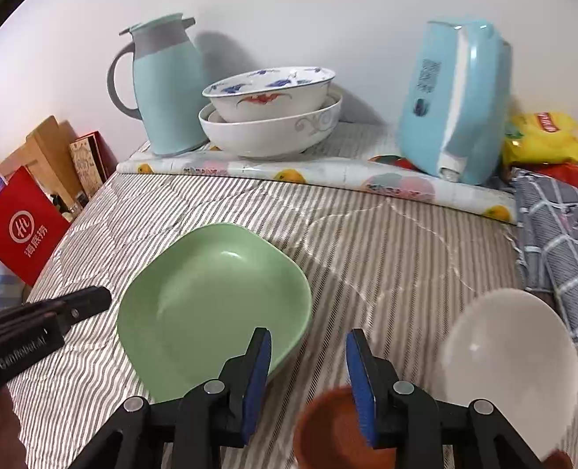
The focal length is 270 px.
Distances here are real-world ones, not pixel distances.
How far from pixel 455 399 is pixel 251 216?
25.5 cm

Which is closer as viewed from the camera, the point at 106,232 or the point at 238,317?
the point at 238,317

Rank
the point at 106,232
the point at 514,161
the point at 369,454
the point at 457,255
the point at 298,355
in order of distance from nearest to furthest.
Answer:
the point at 369,454, the point at 298,355, the point at 457,255, the point at 514,161, the point at 106,232

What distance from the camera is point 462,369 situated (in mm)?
120

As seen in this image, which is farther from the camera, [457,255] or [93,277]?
[93,277]

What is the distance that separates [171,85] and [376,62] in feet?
1.016

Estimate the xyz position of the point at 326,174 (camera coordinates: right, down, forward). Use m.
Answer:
(0.041, -0.069, 0.299)

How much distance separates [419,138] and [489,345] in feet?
0.791

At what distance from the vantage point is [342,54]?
0.354 metres

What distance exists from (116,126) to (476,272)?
816 millimetres

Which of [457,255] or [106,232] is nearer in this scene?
[457,255]

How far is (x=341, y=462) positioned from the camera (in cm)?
12.4

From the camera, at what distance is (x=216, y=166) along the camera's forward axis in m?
0.342

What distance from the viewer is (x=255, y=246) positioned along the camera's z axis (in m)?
0.221

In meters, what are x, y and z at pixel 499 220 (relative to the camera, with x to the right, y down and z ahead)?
(0.249, -0.025, 0.253)

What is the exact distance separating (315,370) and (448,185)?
234 mm

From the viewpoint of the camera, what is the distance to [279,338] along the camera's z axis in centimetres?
18.6

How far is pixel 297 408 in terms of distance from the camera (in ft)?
0.534

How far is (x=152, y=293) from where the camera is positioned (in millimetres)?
216

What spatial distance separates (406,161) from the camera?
0.334m

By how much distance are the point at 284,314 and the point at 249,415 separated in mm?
130

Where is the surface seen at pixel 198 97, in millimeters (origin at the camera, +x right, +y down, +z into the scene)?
(-145, -223, 379)

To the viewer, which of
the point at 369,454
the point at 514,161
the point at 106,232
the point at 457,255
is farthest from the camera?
the point at 106,232
